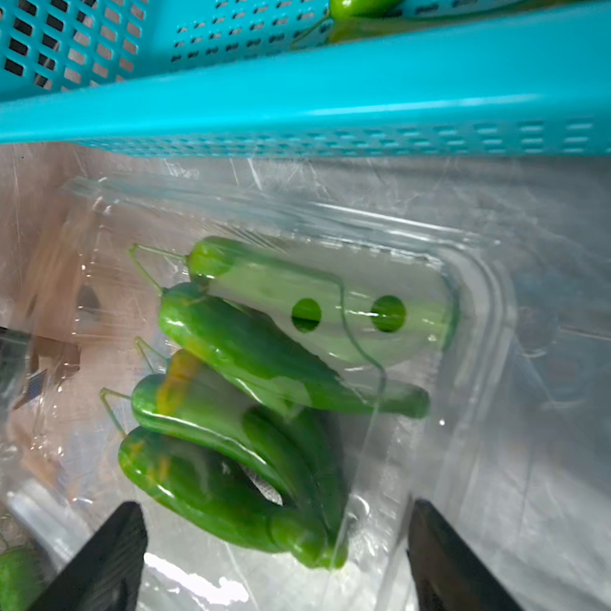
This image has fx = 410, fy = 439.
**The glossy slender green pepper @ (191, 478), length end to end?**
It comes to about 3.9 inches.

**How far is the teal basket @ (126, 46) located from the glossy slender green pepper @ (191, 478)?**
Straight line: 9.3 inches.

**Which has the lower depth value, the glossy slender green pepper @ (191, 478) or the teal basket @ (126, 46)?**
Looks like the glossy slender green pepper.

